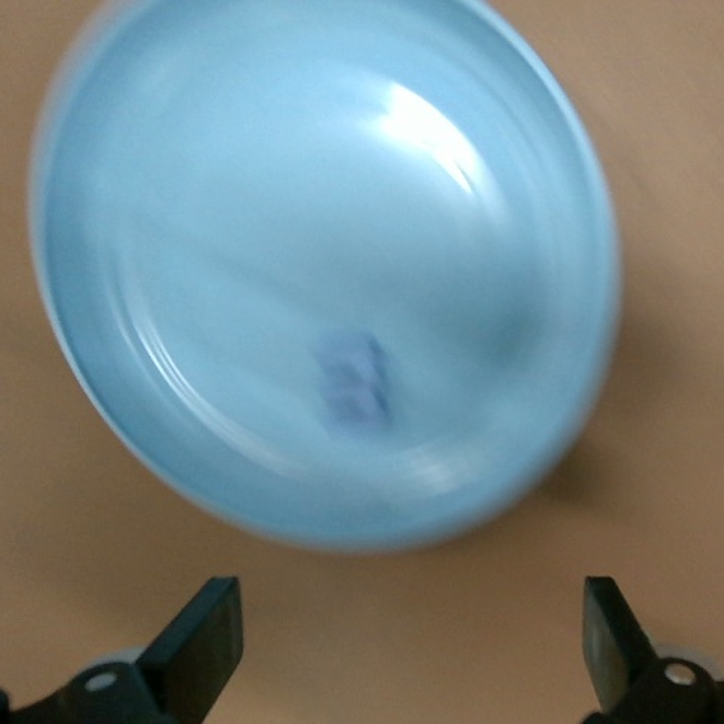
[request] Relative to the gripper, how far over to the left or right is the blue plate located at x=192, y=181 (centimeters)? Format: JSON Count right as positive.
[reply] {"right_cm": -8.1}
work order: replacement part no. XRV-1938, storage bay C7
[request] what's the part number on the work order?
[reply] XRV-1938
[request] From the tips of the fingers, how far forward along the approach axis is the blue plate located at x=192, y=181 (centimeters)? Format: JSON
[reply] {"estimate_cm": 5.2}
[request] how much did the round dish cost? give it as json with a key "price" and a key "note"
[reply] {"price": null, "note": "can't tell the price from the photo"}
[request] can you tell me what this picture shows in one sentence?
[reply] a shiny light blue round dish with a small purplish-blue patch or object in it, over a plain tan surface, with two black gripper fingers at the bottom edge.
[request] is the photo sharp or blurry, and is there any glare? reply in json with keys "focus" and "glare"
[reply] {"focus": "blurry", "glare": true}
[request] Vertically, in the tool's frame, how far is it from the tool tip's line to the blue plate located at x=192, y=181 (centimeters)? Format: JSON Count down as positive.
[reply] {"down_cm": -12.4}
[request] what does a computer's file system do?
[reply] it organizes how files are stored, named and found on a drive.
